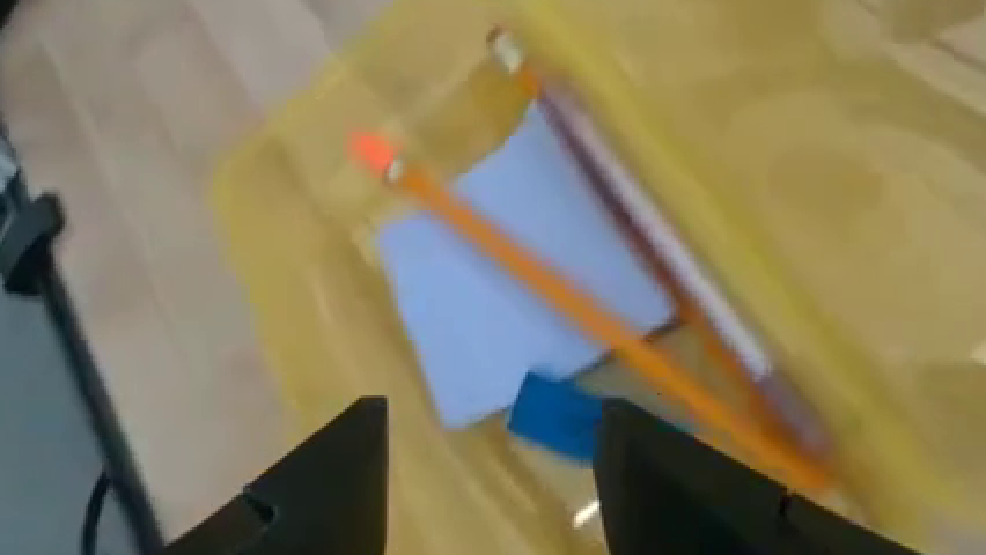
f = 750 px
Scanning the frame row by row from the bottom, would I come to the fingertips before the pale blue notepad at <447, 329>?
Yes.

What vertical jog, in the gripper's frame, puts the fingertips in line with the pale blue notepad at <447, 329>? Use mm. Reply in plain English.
The up/down offset of the pale blue notepad at <447, 329> from the tool axis, in gripper coordinates, is 45 millimeters down.

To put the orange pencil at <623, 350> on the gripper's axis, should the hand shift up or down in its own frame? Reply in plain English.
To aim directly at the orange pencil at <623, 350>, the end effector must shift, in its own frame, down.

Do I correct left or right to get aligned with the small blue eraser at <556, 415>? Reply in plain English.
To line up with the small blue eraser at <556, 415>, the gripper must shift right.

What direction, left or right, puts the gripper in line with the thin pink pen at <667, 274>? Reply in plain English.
To reach the thin pink pen at <667, 274>, the hand has to go right.

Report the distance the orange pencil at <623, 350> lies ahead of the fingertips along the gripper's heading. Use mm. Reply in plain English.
The gripper's remaining advance to be level with the orange pencil at <623, 350> is 105 millimeters.

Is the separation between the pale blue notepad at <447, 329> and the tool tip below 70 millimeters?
No

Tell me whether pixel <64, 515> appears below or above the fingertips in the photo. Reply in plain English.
Pixel <64, 515> appears below the fingertips in the photo.

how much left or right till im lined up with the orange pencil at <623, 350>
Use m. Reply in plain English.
The TCP must translate sideways to align with the orange pencil at <623, 350>, by 0.046 meters right.

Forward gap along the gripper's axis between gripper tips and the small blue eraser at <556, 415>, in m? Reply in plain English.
In the gripper's forward direction, the gap from the tips to the small blue eraser at <556, 415> measures 0.102 meters.

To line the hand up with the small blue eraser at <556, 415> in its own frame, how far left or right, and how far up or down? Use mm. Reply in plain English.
In the end effector's frame, pointing the fingers straight at the small blue eraser at <556, 415> calls for a shift of 27 millimeters right and 55 millimeters down.

